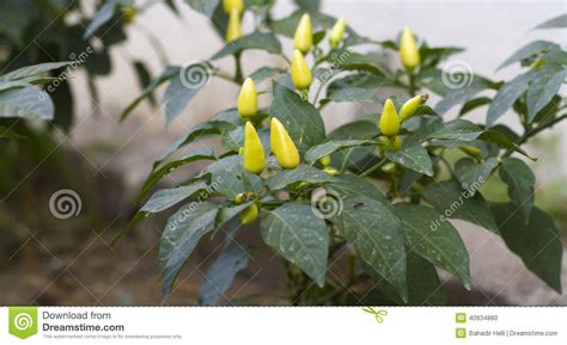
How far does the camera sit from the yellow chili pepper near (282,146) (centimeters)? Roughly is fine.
Looks like 70 centimeters.

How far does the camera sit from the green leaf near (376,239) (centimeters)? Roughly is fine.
Looks like 68 centimeters.

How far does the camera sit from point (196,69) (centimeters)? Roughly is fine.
Looks like 90 centimeters.

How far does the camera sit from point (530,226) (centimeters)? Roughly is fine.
Looks like 85 centimeters.

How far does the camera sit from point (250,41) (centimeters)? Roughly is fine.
Looks like 87 centimeters.

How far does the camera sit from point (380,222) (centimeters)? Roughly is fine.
Looks like 68 centimeters.

